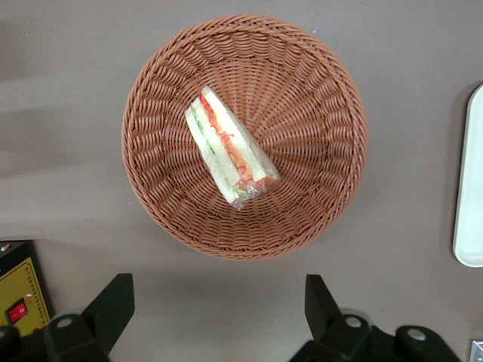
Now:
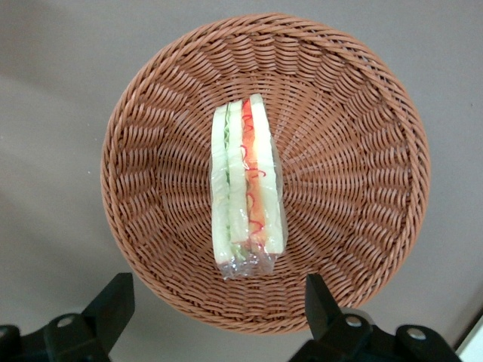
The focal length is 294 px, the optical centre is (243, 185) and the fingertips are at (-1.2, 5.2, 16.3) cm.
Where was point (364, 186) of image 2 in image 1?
[323, 130]
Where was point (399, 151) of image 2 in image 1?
[339, 98]
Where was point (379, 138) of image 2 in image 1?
[324, 91]
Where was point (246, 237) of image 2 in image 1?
[239, 178]
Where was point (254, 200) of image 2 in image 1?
[233, 154]
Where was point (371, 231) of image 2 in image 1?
[334, 165]
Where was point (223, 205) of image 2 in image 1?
[216, 167]
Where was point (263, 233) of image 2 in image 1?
[247, 170]
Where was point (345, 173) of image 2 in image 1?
[307, 123]
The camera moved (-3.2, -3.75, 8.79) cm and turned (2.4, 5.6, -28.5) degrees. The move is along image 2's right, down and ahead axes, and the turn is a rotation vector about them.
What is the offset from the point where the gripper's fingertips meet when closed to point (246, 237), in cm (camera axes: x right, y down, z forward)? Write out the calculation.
Same point in image 1: (239, 178)
Lens distortion: small
Corrected for the turn = (239, 178) rotated by (-2.4, -5.6, 28.5) degrees = (212, 182)
Shift in y = 182 - 237 = -55 px
Pixels from centre = 182 - 185 = -3 px
Depth = (focal length * move down - pixels from centre * move ahead) / shift = (294 * (-3.75) - (-3) * 8.79) / (-55) = (-1102.5 - (-26.37)) / (-55) = -1076.13 / (-55) = 19.6 cm
Right of the camera = (x - centre x) * depth / focal length = (246 - 243) * 19.6 / 294 = 0.2 cm
Down from the camera = (y - centre y) * depth / focal length = (237 - 185) * 19.6 / 294 = 3.5 cm
Offset = (right, down, depth) - fingertips = (0.2, 3.5, 19.6) - (-1.2, 5.2, 16.3) = (1.4, -1.7, 3.3) cm
Between the fingers? no
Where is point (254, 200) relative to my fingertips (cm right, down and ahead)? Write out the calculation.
Same point in image 1: (233, 154)
Lens distortion: small
Corrected for the turn = (233, 154) rotated by (-2.4, -5.6, 28.5) degrees = (218, 158)
Shift in y = 158 - 200 = -42 px
Pixels from centre = 158 - 185 = -27 px
Depth = (focal length * move down - pixels from centre * move ahead) / shift = (294 * (-3.75) - (-27) * 8.79) / (-42) = (-1102.5 - (-237.33)) / (-42) = -865.17 / (-42) = 20.6 cm
Right of the camera = (x - centre x) * depth / focal length = (254 - 243) * 20.6 / 294 = 0.8 cm
Down from the camera = (y - centre y) * depth / focal length = (200 - 185) * 20.6 / 294 = 1.1 cm
Offset = (right, down, depth) - fingertips = (0.8, 1.1, 20.6) - (-1.2, 5.2, 16.3) = (2.0, -4.1, 4.3) cm
Between the fingers? no
